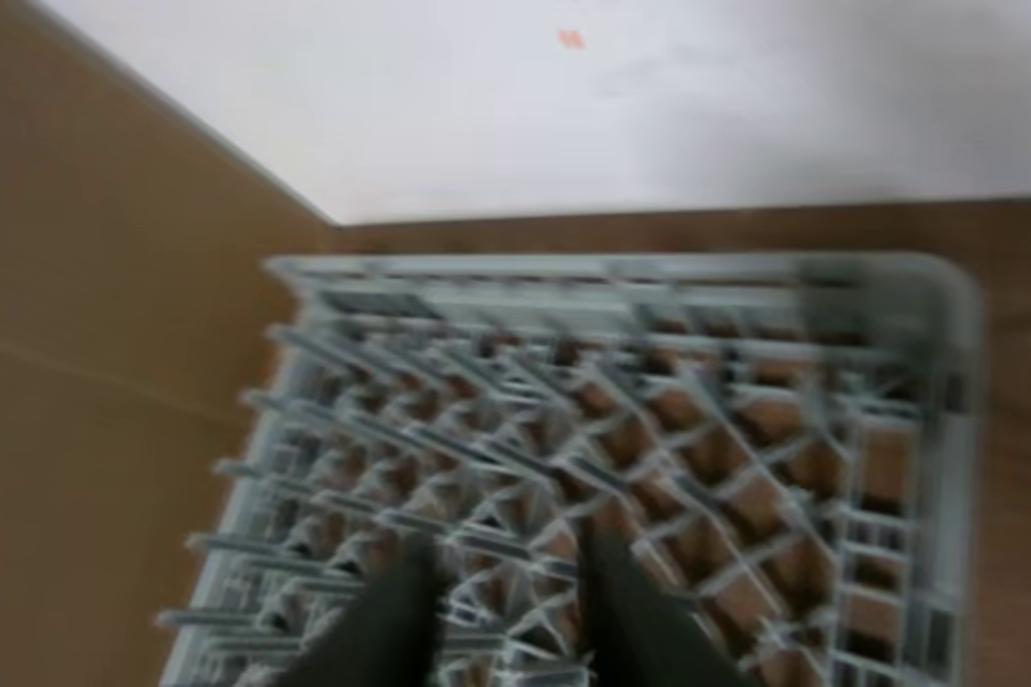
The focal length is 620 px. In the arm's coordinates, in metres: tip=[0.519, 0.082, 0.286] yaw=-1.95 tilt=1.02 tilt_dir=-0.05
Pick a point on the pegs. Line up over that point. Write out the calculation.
Pegs: pixel (730, 426)
Spot straight below the gripper: (745, 638)
Error right in the image ~ 0.011 m (measured in the arm's xy plane; from this camera angle, the point appears left of the landing spot)
Error up in the image ~ 0.110 m
Image right, in the arm's axes = (cos(yaw), sin(yaw)) = (cos(-1.95), sin(-1.95)) = (-0.370, -0.929)
Image up, in the arm's axes = (-sin(yaw), cos(yaw)) = (0.929, -0.370)
Move = error right * image right + error up * image up = 0.011 * (-0.370, -0.929) + 0.110 * (0.929, -0.370) = (0.098, -0.051) m
Goal = tip + move = (0.519, 0.082) + (0.098, -0.051) = (0.617, 0.031) m
Length of the move = sqrt(0.098**2 + (-0.051)**2) = 0.110 m
Lined up already (within 0.02 m)? 0.110 >= 0.02, so no
